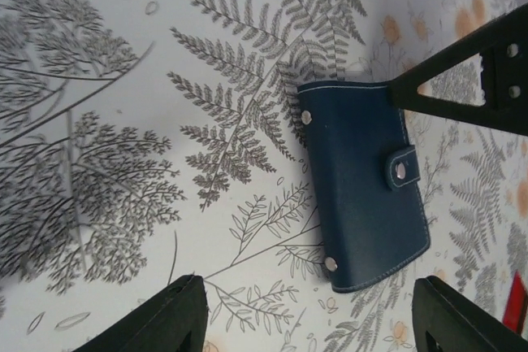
If a fog effect that thickens with distance were added to this image, which of the red credit card near [519, 298] or the shiny snap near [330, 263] would stay more clearly visible?
the shiny snap
If this image were projected onto a thin translucent screen, which side of the red credit card near [519, 298] would the shiny snap seem to be on, right or left, to someone standing beside the projector?
left
To push the shiny snap closer to the red credit card near [519, 298], which way in the camera image should the gripper shove it, right or left?
right
To stretch a string straight from the camera to one object, which needs the longer string, the red credit card near [519, 298] or the shiny snap?
the red credit card
